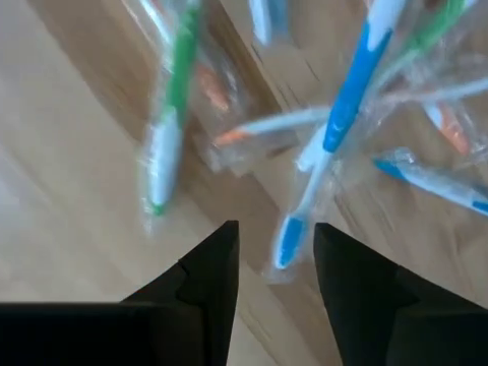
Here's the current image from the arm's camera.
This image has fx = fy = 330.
the toothbrush at column 347, row 107 forward offset from the jaw tips along the gripper's axis (cm): 6.6
jaw alignment to the toothbrush at column 347, row 107 (cm): 3.7 right, 3.7 up
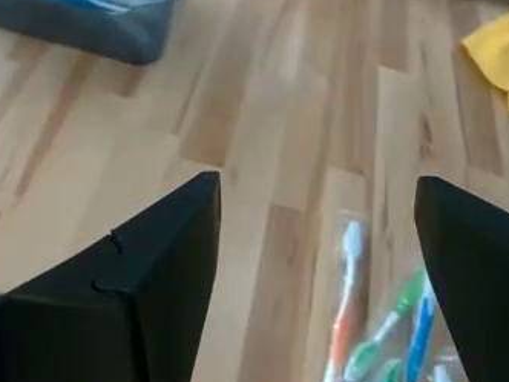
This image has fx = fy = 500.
the green toothbrush at column 364, row 355 forward offset from the jaw tips along the gripper's axis (cm): 17.2
jaw alignment to the green toothbrush at column 364, row 355 (cm): 5.0 right, 21.8 down
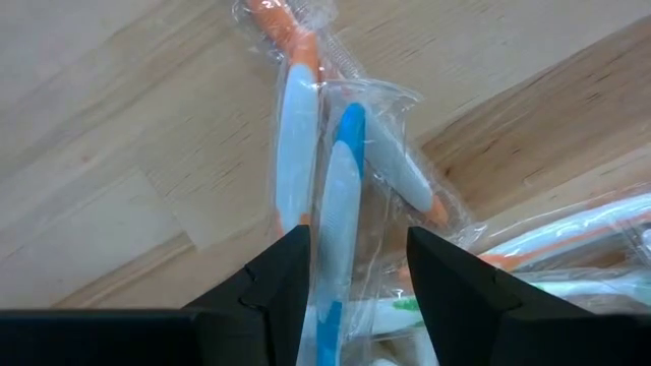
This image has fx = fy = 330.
the toothbrush at column 342, row 188 forward offset from the jaw tips along the gripper's axis (cm): 1.0
jaw alignment to the toothbrush at column 342, row 188 (cm): 0.5 left, 1.6 up
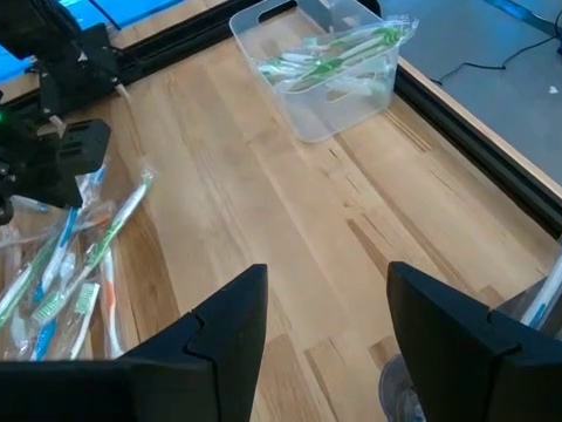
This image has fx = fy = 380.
the toothbrush at column 54, row 300 forward offset from the jaw tips along the gripper's axis (cm): 21.5
jaw alignment to the toothbrush at column 54, row 300 (cm): 24.9 left, 15.4 down
